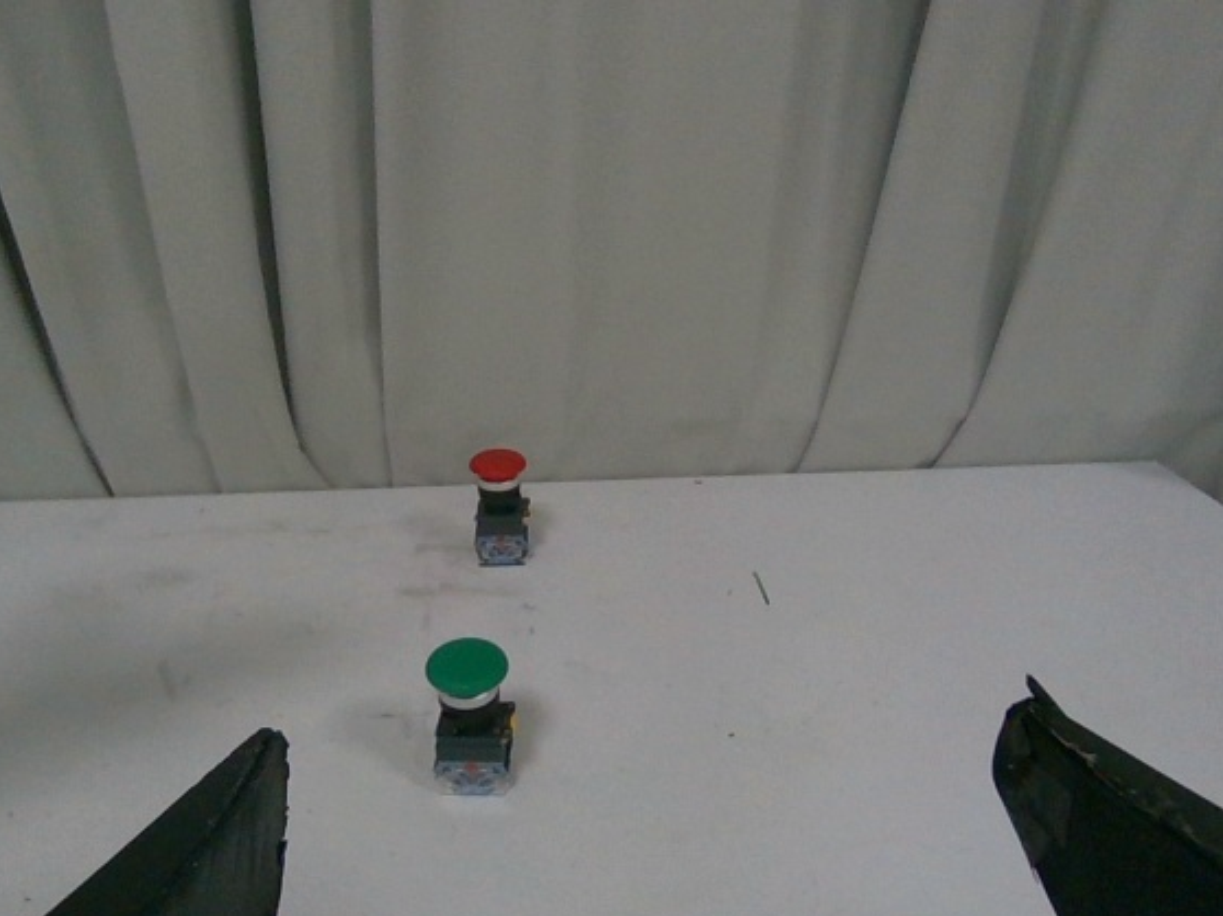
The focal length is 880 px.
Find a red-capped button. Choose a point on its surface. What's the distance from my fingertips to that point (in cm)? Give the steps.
Where the fingertips would meet: at (609, 732), depth ≈ 10.0 cm
Red-capped button: at (492, 465), depth ≈ 57.9 cm
Ahead = object depth − fingertip depth = 57.9 − 10.0 = 47.9 cm
Right of the fingertips ≈ -4.0 cm
Down from the fingertips ≈ -6.9 cm
Straight-line distance = √(ahead² + right² + down²) = √(47.9² + (-4.0)² + (-6.9)²) = 48.6 cm
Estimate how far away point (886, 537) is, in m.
0.632
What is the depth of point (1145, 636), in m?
0.528
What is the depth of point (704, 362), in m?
0.645
